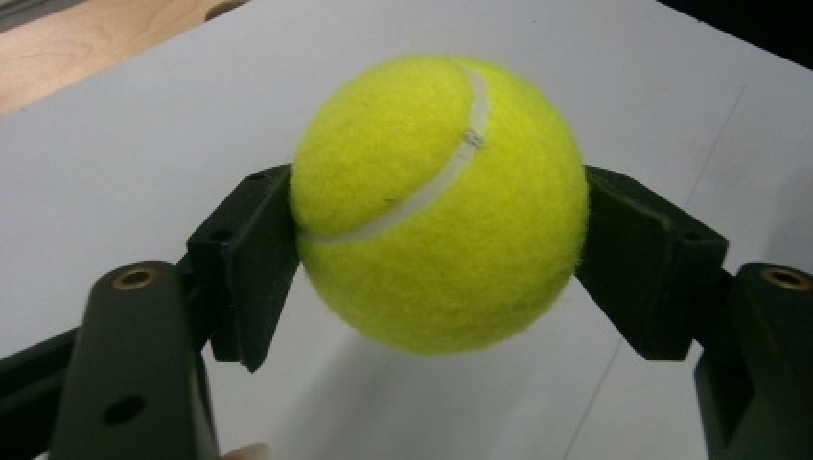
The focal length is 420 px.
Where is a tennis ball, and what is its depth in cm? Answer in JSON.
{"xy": [438, 184], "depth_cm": 7.8}
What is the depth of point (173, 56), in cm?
24.5
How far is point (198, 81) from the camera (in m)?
0.236
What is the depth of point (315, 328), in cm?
16.7
